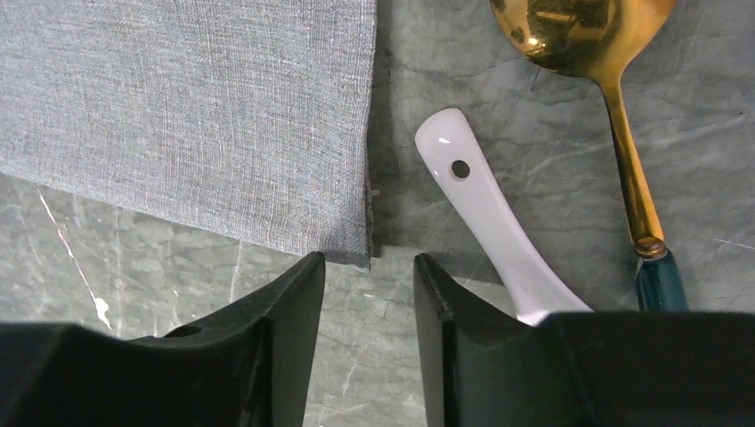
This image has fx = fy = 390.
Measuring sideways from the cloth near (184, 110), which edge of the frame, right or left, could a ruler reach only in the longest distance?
Right
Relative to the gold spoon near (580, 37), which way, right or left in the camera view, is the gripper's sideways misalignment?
Left
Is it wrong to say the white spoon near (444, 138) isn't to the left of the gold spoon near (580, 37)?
Yes
